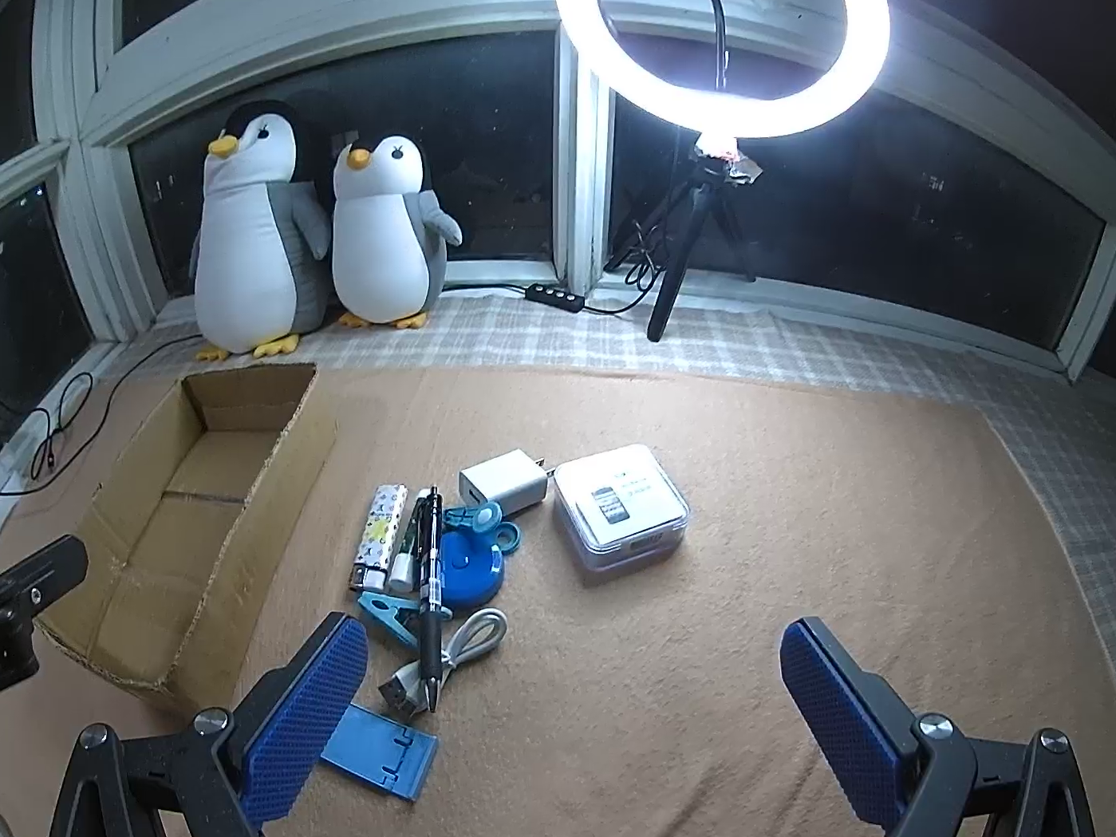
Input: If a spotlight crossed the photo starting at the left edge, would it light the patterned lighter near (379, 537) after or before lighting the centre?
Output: before
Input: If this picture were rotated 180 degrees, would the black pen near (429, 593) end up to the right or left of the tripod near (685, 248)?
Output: right
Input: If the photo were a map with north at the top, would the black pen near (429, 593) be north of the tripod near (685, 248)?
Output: no
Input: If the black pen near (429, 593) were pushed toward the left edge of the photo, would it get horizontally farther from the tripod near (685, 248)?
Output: yes
